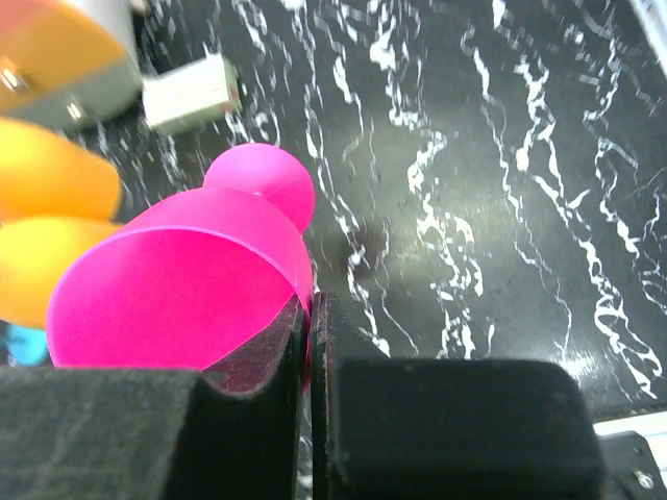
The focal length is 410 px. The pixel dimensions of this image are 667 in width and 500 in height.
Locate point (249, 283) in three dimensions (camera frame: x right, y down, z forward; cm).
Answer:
(-4.0, 1.4, 19.5)

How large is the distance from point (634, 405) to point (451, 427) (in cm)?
43.3

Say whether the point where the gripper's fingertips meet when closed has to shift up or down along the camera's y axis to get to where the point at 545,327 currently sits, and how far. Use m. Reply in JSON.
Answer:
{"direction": "down", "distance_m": 0.053}

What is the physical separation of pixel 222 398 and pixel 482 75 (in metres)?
0.459

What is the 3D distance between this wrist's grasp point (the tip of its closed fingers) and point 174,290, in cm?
7.0

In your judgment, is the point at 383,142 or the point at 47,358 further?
the point at 47,358

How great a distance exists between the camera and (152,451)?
0.030 meters

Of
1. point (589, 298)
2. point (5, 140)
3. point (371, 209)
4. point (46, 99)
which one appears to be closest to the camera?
point (5, 140)

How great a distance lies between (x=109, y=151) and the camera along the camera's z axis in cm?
55.7

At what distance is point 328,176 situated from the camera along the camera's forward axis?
1.511 feet

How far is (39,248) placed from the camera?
0.236 m

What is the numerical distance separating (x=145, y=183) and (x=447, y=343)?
0.422 metres

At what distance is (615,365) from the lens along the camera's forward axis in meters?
0.365

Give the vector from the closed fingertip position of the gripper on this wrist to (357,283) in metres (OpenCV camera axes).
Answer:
(0.034, 0.015, 0.291)

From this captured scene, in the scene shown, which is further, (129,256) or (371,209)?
(371,209)

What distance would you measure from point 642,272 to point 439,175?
204 mm

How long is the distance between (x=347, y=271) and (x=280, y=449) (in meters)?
0.371

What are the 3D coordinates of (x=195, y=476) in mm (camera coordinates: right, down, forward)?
(-13, 20, 37)

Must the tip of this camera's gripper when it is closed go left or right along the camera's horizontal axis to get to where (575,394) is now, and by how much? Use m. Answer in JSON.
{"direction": "right", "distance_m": 0.028}

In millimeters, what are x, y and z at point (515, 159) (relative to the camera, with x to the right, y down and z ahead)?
(180, -93, 405)

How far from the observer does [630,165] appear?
37.6 centimetres

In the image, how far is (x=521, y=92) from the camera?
409 mm

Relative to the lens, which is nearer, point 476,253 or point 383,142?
point 476,253

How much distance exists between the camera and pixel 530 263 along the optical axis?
0.393m

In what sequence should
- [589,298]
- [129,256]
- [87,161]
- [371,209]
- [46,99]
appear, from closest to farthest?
[129,256] → [87,161] → [589,298] → [371,209] → [46,99]

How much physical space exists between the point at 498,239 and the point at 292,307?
33.1cm

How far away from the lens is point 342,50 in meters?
0.470
